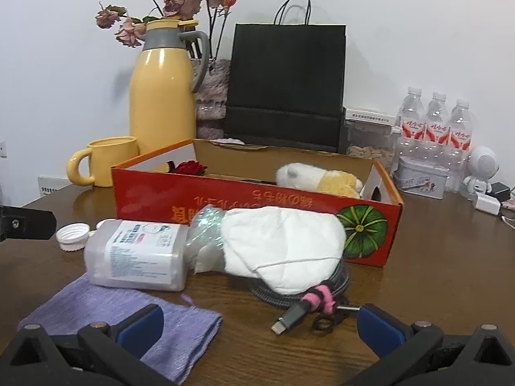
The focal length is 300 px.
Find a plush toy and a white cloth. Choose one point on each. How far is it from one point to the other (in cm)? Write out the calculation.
Plush toy: at (299, 176), depth ≈ 40.3 cm
White cloth: at (292, 249), depth ≈ 24.5 cm
Gap in the image plane ≈ 9.3 cm
Depth gap = 40.3 - 24.5 = 15.8 cm
Straight-line distance = sqrt(gap in the image plane^2 + depth gap^2) = sqrt(9.3^2 + 15.8^2) = 18.3 cm
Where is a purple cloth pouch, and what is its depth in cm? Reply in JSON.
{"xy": [82, 302], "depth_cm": 20.9}
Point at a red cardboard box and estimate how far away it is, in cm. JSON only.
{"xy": [148, 194], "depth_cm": 32.4}
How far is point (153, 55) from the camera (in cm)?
47.6
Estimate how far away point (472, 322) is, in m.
0.22
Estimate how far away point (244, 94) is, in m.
0.61
